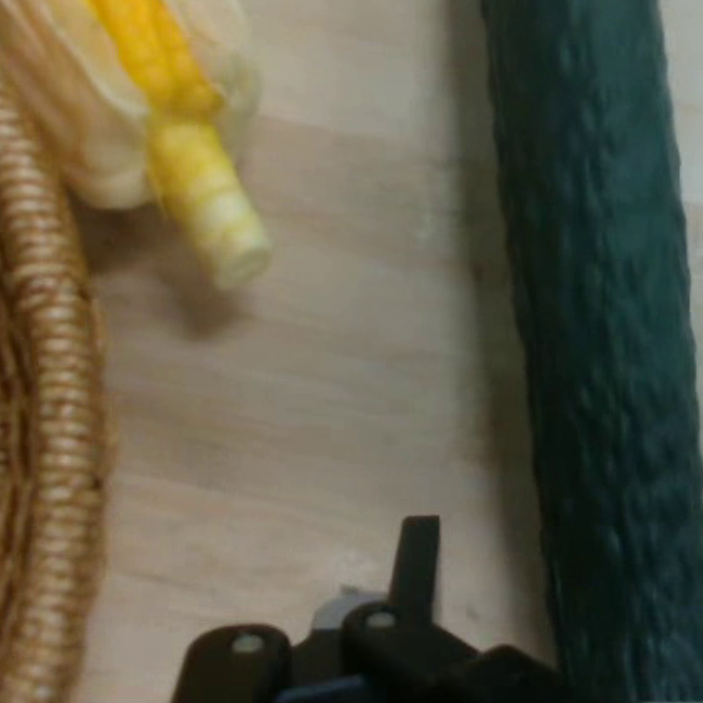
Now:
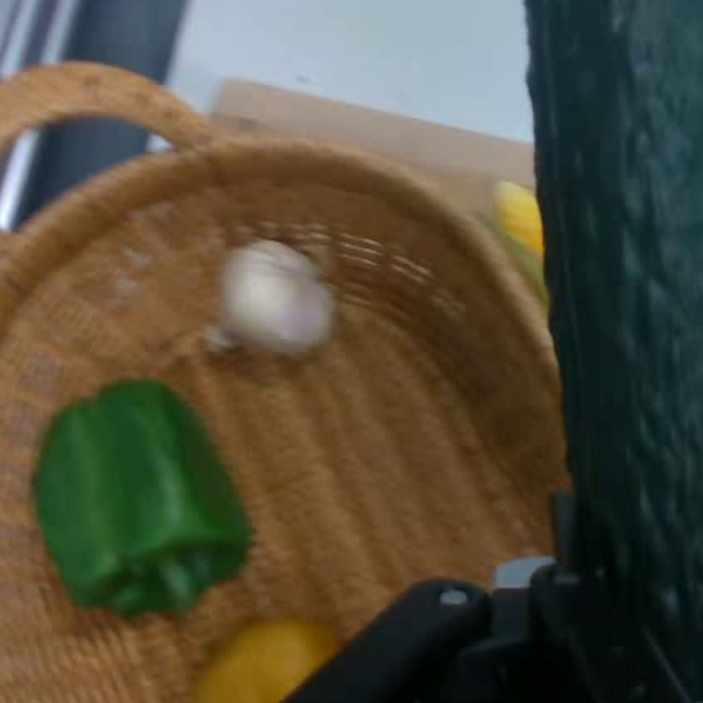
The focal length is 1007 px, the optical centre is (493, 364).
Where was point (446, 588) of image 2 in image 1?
on the gripper
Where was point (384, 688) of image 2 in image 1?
on the gripper
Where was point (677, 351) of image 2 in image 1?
moved
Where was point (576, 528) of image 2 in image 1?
moved
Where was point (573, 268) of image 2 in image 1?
moved
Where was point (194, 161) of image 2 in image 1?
out of view
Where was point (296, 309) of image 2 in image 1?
out of view
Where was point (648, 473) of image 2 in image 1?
moved
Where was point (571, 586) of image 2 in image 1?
on the gripper
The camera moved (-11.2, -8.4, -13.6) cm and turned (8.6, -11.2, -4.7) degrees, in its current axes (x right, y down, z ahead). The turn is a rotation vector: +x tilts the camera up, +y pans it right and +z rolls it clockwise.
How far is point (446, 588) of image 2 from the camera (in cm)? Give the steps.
In image 1: it moves with the camera, so can't triangulate
Depth ≈ 13.8 cm
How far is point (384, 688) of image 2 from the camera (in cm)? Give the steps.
In image 1: it moves with the camera, so can't triangulate
Depth ≈ 11.4 cm
